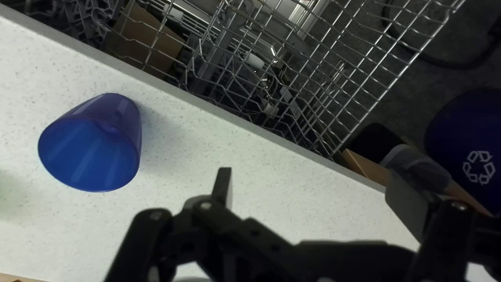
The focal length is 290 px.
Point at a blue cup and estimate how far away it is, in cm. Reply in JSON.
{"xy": [89, 142], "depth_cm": 28.8}
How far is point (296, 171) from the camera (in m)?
0.382
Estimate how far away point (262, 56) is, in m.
0.890
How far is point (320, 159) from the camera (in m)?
0.396
